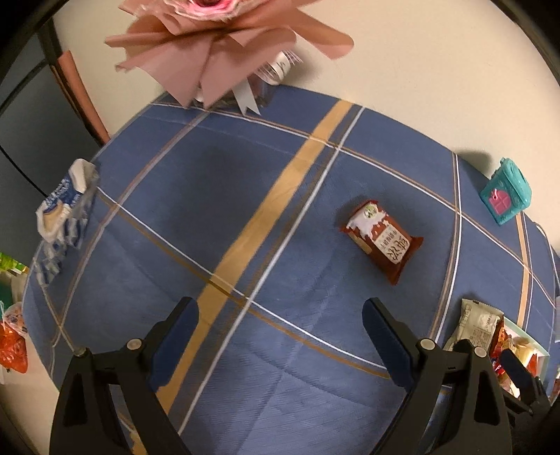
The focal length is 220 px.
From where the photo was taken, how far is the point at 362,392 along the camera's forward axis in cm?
15.6

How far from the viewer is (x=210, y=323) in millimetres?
188

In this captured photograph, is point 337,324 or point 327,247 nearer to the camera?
point 337,324

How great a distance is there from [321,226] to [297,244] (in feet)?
0.109

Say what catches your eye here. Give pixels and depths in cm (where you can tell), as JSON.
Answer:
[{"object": "crumpled blue-and-white wrapper", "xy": [65, 207]}, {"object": "table", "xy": [266, 196], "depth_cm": 24.3}]

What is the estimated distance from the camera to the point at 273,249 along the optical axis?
21.7 centimetres

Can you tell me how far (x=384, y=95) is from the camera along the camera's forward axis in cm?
28.6

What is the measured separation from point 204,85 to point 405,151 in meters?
0.308

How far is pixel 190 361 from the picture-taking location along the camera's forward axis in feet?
0.565

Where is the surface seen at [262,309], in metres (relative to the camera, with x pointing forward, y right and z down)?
(0.194, -0.016, 0.064)

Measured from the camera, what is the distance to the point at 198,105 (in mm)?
338

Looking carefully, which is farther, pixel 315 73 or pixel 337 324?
pixel 315 73

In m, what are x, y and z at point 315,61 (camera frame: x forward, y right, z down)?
(0.291, 0.068, -0.331)

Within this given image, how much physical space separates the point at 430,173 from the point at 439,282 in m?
0.171

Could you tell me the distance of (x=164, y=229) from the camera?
230 millimetres

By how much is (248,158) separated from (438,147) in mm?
336

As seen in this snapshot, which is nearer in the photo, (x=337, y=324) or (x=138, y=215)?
(x=337, y=324)

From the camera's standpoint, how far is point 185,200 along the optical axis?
0.245 meters
